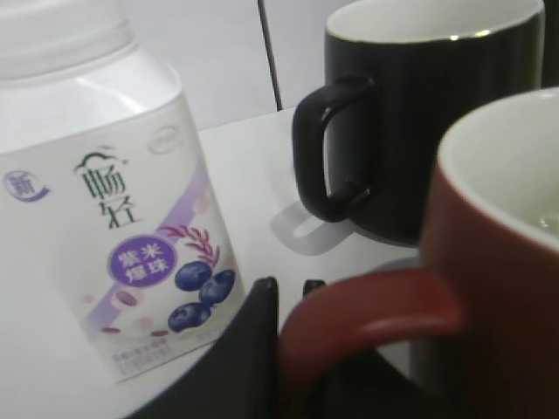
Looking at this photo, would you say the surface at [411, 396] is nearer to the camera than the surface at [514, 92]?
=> Yep.
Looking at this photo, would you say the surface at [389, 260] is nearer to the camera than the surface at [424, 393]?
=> Nope.
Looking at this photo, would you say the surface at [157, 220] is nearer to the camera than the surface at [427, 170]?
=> Yep.
